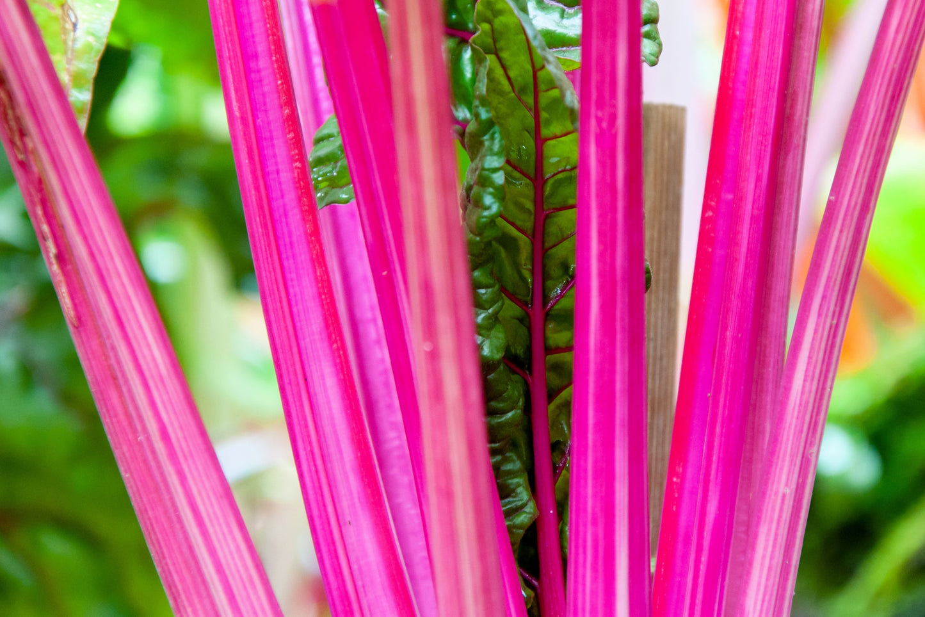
Input: Work out how far the green leaf in background located at (x=492, y=329) is from the camera's viewpoint. Give it in cm.
Output: about 25.4 cm
Input: How do the wooden stake and point (x=703, y=289) compare, which is closer to the camera?
Output: point (x=703, y=289)
Input: How far away from the viewer does point (x=136, y=309) sit, in cm?
Output: about 24.4 cm
Input: Need depth of point (x=201, y=498) from the camera. Give it in cm.
Output: about 24.8 cm
Input: Is point (x=252, y=156) more distant from the camera than 60 cm? (Y/N)
Output: N
Input: what is distance between the wooden stake located at (x=661, y=284) and point (x=252, y=156)
Give it in cm.
Output: about 16.3 cm
